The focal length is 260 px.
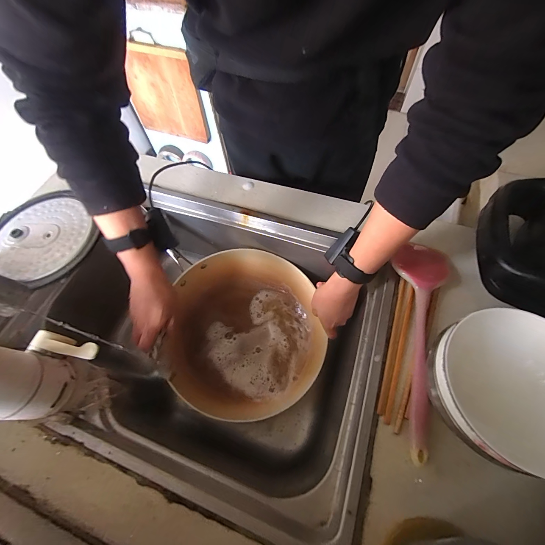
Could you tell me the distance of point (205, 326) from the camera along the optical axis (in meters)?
0.565

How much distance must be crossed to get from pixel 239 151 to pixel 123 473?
1.896 ft

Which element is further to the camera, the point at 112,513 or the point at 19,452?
the point at 19,452

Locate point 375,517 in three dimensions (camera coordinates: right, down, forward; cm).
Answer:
(11.6, 27.5, 29.7)

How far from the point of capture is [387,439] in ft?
1.079

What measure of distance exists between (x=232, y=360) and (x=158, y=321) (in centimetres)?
19.1

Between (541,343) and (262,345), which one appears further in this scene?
(262,345)

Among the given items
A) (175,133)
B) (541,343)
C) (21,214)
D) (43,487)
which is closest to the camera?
(541,343)

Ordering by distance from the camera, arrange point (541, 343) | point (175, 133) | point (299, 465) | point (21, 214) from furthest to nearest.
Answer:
1. point (175, 133)
2. point (21, 214)
3. point (299, 465)
4. point (541, 343)

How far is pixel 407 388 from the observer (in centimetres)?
35.0

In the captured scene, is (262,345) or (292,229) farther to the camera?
(262,345)

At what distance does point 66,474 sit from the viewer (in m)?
0.329

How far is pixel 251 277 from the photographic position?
24.15 inches

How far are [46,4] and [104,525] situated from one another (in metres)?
0.503

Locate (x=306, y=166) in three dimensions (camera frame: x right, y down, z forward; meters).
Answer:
(0.071, -0.221, 0.553)

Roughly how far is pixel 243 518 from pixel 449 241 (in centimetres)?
58.7

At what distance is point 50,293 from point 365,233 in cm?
53.5

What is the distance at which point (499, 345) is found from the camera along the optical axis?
309 mm

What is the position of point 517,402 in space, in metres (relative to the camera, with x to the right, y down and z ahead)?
(0.263, 0.140, 0.284)

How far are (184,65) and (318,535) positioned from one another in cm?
144.3

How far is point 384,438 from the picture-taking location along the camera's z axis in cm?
33.0

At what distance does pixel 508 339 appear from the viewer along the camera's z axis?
12.06 inches

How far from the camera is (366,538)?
289 millimetres
